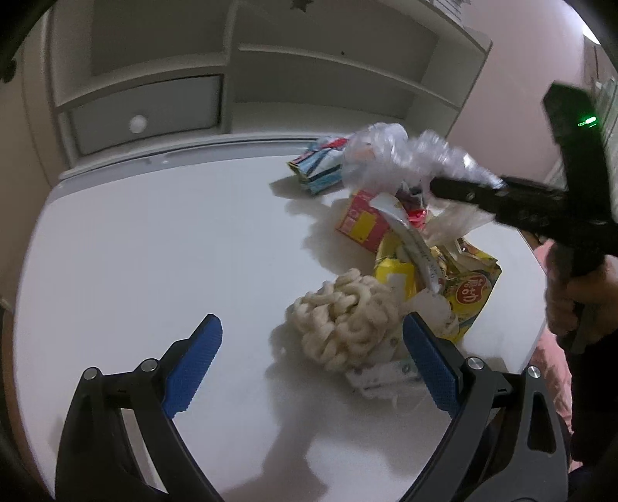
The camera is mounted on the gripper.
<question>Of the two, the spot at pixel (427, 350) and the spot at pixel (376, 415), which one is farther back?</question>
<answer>the spot at pixel (376, 415)</answer>
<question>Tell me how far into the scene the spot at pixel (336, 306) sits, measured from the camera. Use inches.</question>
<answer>5.1 inches</answer>
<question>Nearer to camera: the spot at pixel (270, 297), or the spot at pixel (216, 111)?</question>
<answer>the spot at pixel (270, 297)</answer>
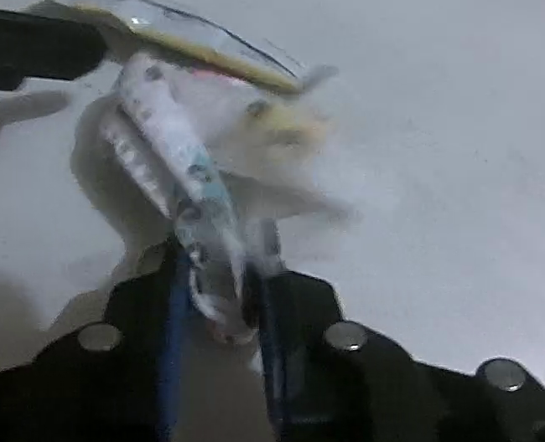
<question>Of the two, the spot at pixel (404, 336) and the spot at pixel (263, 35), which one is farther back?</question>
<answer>the spot at pixel (263, 35)</answer>
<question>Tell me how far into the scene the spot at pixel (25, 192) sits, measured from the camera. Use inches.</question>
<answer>5.3 inches</answer>
